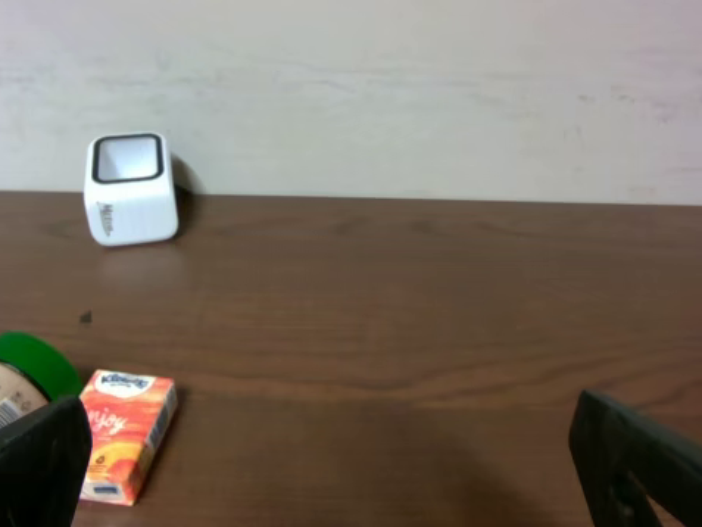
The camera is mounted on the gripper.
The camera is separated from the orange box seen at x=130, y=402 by 27.9 cm.
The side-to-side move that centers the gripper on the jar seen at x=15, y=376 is 16.6 cm left.
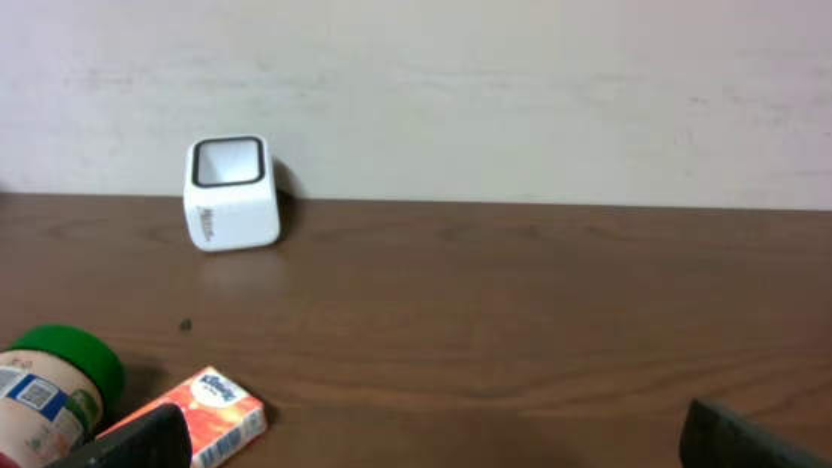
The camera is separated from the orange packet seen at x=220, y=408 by 28.0 cm.
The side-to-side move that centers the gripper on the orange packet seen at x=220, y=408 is 12.1 cm left.
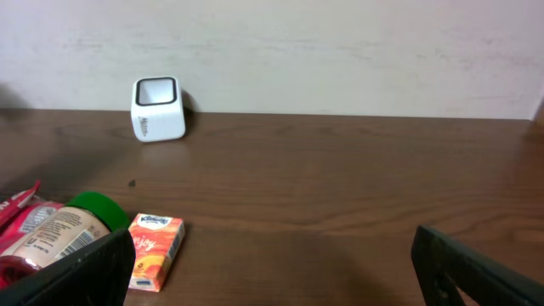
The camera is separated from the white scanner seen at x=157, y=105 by 48.2 cm.
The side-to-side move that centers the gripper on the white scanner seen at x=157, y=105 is 19.9 cm left.
